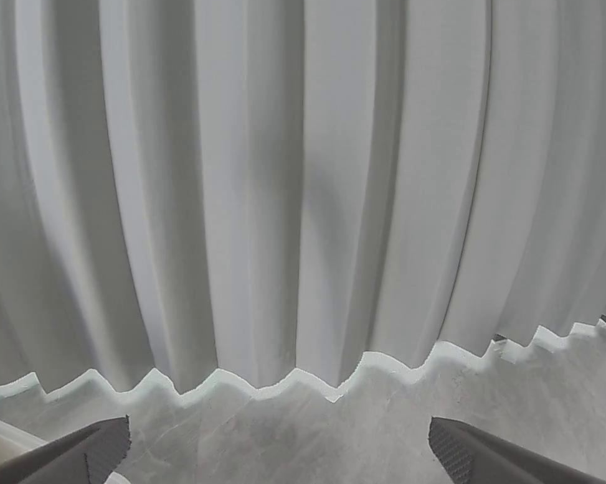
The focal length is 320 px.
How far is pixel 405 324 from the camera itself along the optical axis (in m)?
0.84

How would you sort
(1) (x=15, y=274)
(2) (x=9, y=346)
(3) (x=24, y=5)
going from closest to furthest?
1. (3) (x=24, y=5)
2. (1) (x=15, y=274)
3. (2) (x=9, y=346)

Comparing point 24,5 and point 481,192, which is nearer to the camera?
point 24,5

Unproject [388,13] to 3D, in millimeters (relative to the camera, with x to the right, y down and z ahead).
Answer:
(169, -432, 539)

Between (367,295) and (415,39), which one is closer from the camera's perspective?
(415,39)

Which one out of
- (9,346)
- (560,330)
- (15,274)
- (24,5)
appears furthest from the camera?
(560,330)

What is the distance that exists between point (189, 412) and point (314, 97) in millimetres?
786

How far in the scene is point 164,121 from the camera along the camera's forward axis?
54.3 cm

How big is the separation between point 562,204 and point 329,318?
711mm

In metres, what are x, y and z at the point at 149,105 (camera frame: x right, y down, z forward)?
(-0.266, -0.245, 0.512)

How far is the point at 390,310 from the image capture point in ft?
2.75

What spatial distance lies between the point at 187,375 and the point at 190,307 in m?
0.19

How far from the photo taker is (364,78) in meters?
0.56

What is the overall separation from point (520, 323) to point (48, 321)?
4.455 ft

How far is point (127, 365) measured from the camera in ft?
2.36

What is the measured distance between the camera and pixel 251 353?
75.7 cm

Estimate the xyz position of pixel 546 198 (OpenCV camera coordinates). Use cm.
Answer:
(65.4, -12.1, 76.3)

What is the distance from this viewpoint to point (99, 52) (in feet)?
1.66

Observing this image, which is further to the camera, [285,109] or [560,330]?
[560,330]

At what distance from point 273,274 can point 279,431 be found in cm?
38.0

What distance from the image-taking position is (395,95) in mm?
629

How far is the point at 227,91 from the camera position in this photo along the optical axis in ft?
1.82

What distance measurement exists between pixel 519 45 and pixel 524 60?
35 millimetres
